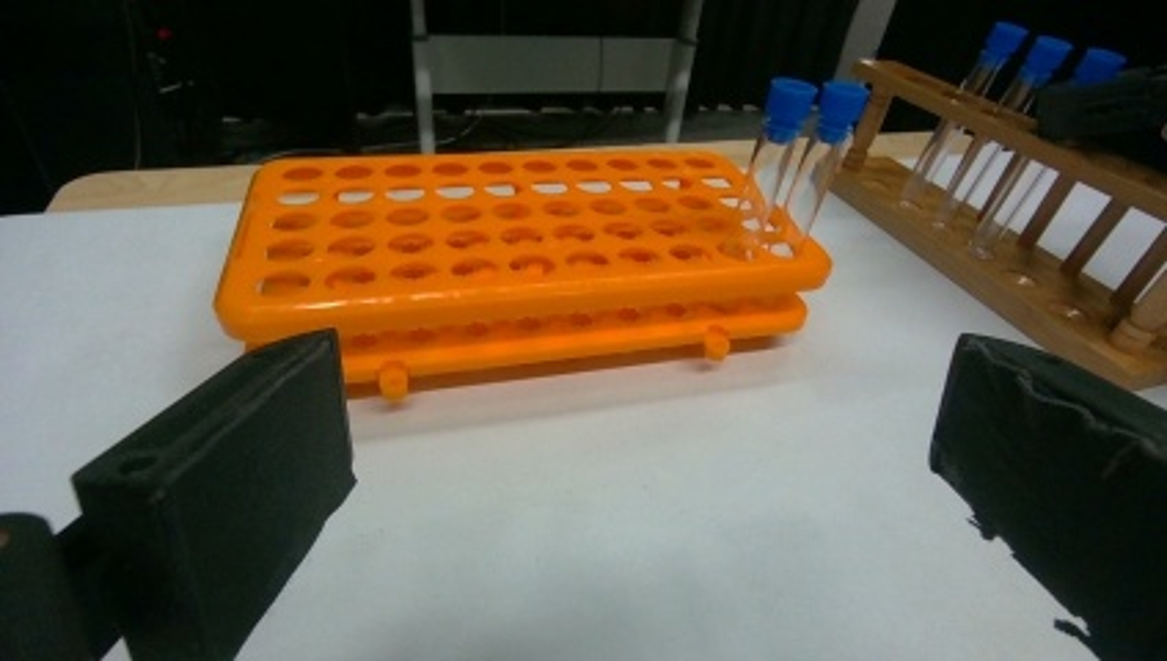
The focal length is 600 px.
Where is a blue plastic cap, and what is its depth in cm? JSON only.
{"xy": [1099, 64], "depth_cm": 28.6}
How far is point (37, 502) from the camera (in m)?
0.19
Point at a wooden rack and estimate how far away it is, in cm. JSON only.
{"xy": [1099, 326], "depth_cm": 30.2}
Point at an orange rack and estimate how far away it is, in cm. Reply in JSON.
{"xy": [474, 260], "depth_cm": 23.5}
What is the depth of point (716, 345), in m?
0.26
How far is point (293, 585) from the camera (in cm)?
17.7
